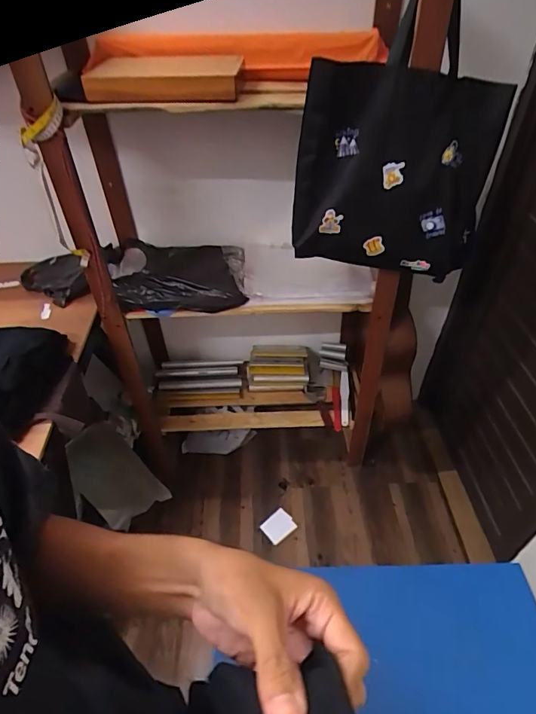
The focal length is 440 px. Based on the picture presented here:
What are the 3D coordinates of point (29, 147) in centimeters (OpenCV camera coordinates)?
(-49.4, -43.4, 90.0)

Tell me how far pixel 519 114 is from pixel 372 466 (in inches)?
51.83

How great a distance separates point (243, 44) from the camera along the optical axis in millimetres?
971

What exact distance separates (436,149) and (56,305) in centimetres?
106.2

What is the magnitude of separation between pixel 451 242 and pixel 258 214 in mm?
574

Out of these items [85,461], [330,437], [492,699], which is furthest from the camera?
[330,437]

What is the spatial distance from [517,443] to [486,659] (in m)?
0.981

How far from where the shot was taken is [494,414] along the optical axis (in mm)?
1612

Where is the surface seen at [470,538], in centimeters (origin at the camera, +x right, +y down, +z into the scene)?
(75.2, 67.5, 162.1)

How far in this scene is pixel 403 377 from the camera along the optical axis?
1525 mm

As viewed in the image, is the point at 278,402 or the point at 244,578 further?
the point at 278,402

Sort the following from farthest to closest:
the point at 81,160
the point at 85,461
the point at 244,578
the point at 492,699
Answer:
1. the point at 85,461
2. the point at 81,160
3. the point at 492,699
4. the point at 244,578

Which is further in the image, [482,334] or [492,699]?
[482,334]

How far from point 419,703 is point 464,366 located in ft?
4.364

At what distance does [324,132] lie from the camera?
34.20 inches

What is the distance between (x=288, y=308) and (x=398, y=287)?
305mm

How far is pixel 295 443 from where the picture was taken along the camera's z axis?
72.63 inches

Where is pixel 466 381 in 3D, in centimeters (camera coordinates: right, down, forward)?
(80.2, 9.9, 176.4)

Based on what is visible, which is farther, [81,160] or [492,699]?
[81,160]

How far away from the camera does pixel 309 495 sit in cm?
167.1

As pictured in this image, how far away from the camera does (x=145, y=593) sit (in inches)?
12.87

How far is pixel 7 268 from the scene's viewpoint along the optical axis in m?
1.376

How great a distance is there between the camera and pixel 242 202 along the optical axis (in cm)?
135.4
